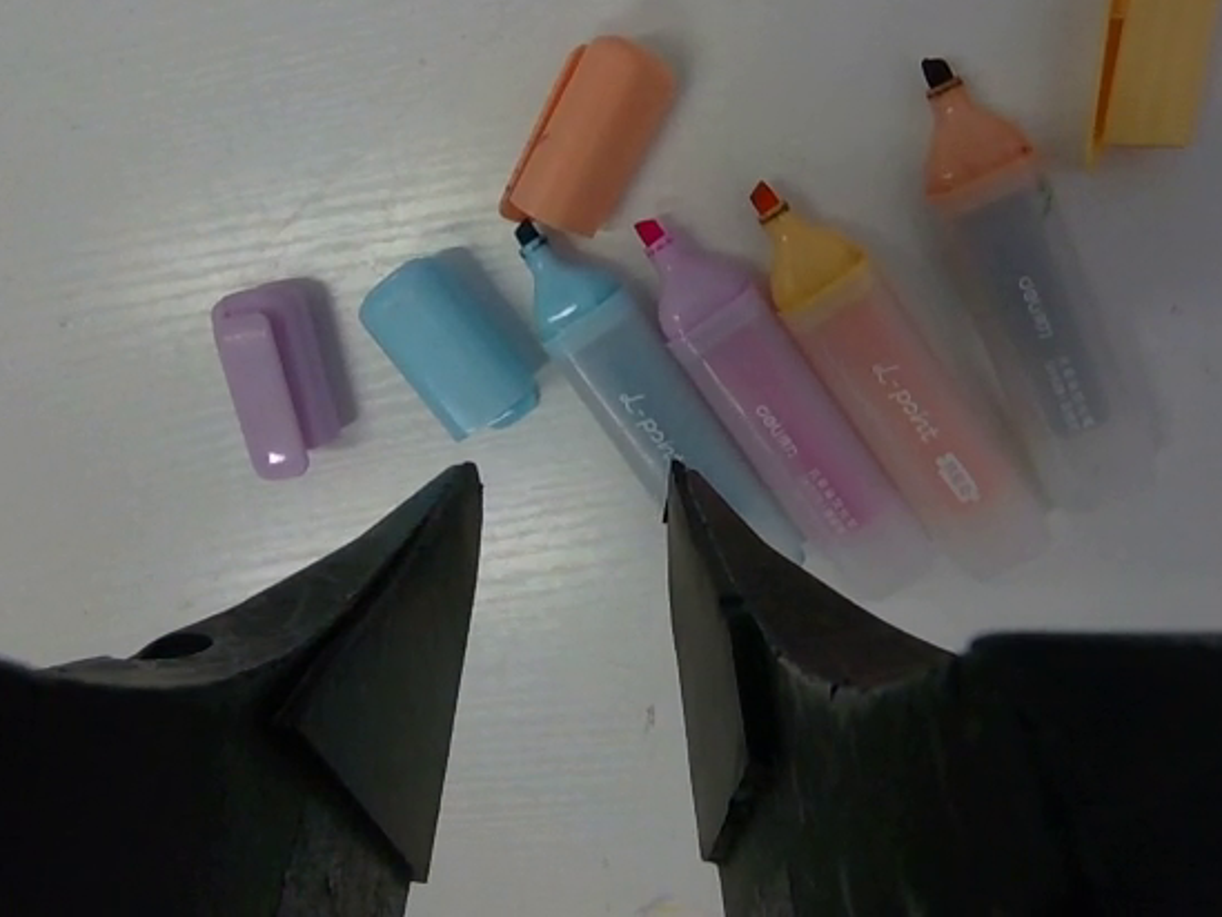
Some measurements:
If you slide a card upward over the picture from the bottom, which of the orange cap seen at <615, 87> or the light blue pen seen at <639, 395> disappears sooner?
Options: the orange cap | the light blue pen
the light blue pen
If the arm carries something sideways from the blue cap seen at <446, 339> to the light blue pen seen at <639, 395>, which direction does it move across the picture, right or left?
Options: right | left
right
After a 90-degree clockwise rotation of the image, is the purple cap seen at <263, 328> positioned above or below the light blue pen seen at <639, 395>?
Options: below | above
above
Using column numbers that increase to the right, is the column of the purple cap seen at <263, 328> the smaller number compared with the pink pen seen at <728, 339>?
Options: yes | no
yes
A horizontal line sweeps up the photo from the bottom edge. Which of the orange cap seen at <615, 87> or the purple cap seen at <263, 328> does it touch first?
Options: the orange cap | the purple cap
the purple cap
